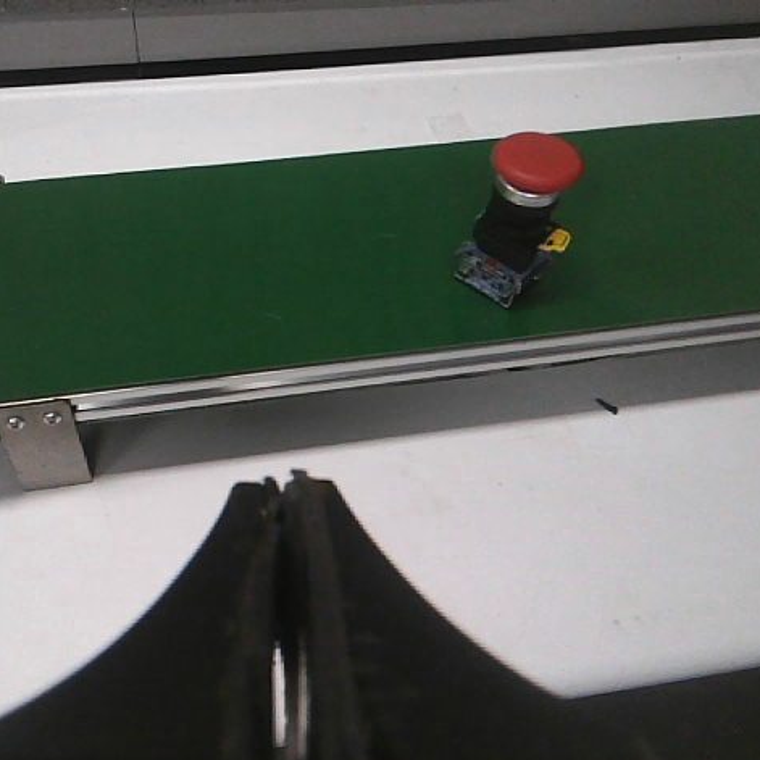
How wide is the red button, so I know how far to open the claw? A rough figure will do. Roughly 4 cm
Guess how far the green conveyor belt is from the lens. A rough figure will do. Roughly 39 cm
